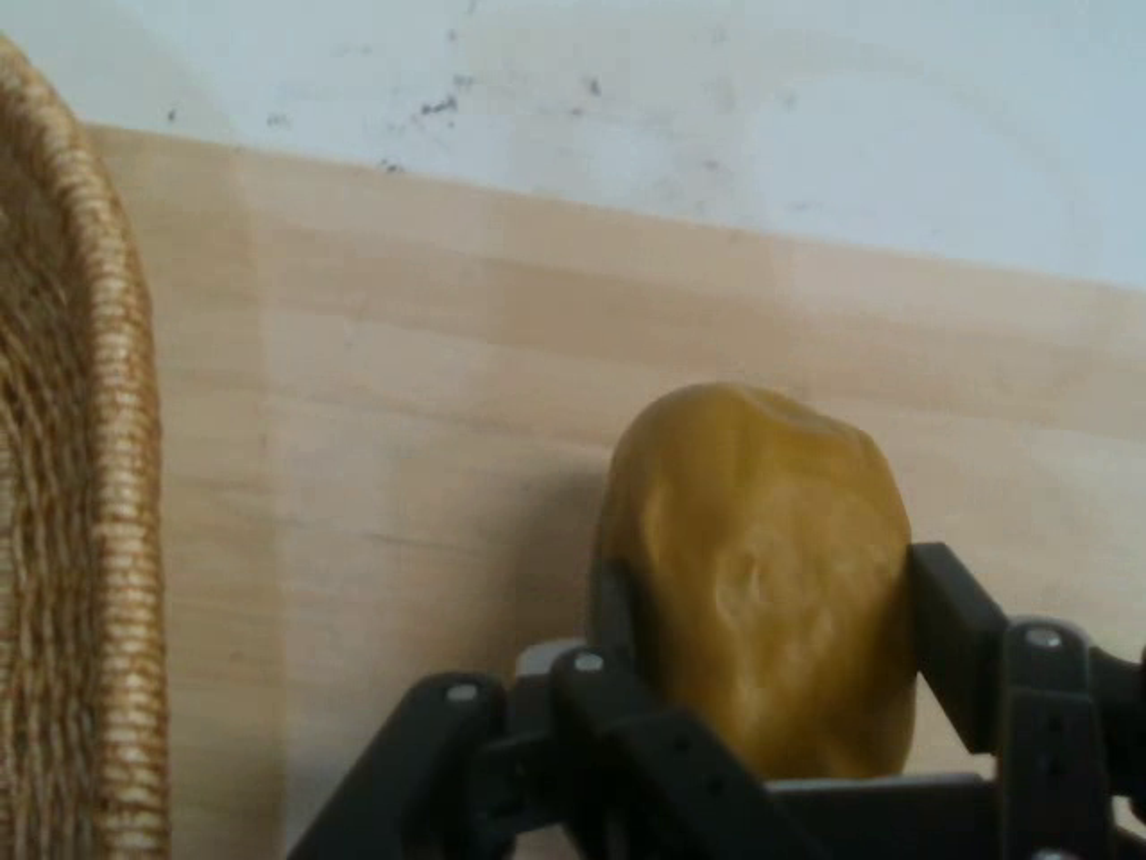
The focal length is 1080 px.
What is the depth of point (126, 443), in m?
0.182
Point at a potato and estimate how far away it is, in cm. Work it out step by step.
Pixel: (754, 511)
Edges: (641, 586), (904, 575)
Size in pixels = √((904 − 641)² + (586 − 575)²) = 263 px
Real size ≈ 4.2 cm
Depth = focal length × real size / size in pixels = 1080 × 4.2 / 263 = 17.2 cm
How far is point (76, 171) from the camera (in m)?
0.201
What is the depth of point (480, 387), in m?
0.278
